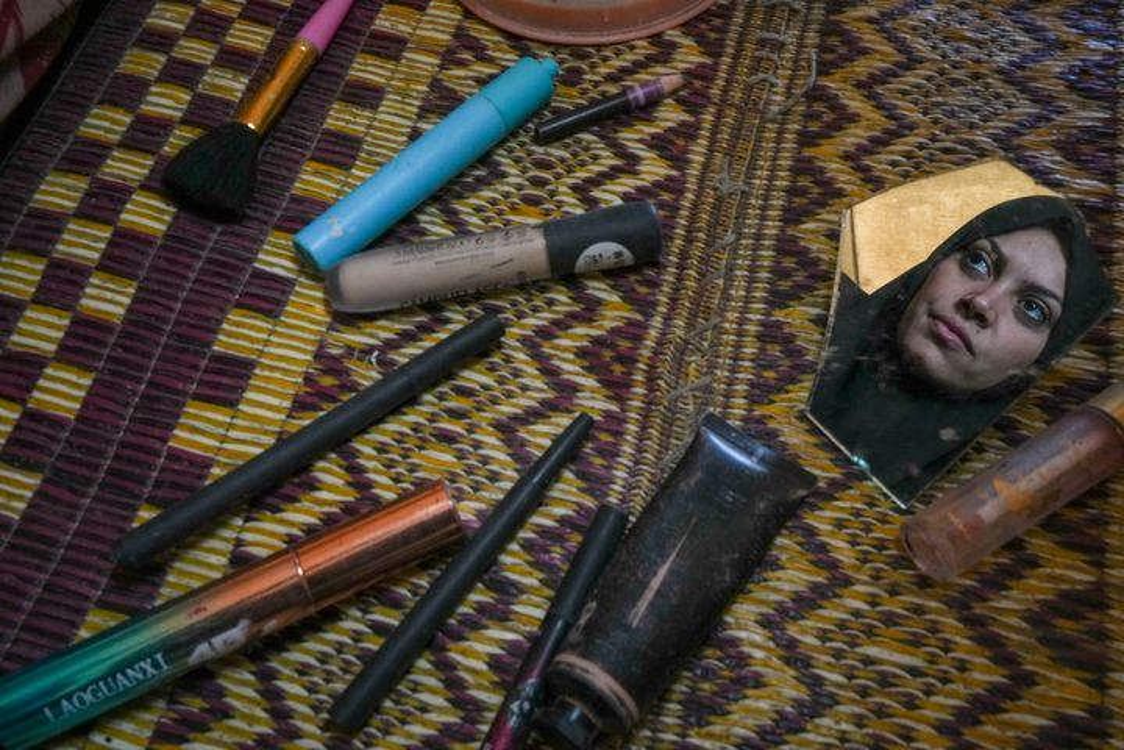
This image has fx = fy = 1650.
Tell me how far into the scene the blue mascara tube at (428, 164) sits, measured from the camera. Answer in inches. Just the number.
21.3
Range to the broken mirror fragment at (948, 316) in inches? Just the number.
19.7
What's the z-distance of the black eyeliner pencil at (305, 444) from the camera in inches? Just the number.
19.8
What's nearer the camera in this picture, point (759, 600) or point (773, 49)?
point (759, 600)
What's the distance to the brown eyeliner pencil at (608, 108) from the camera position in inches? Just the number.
22.1
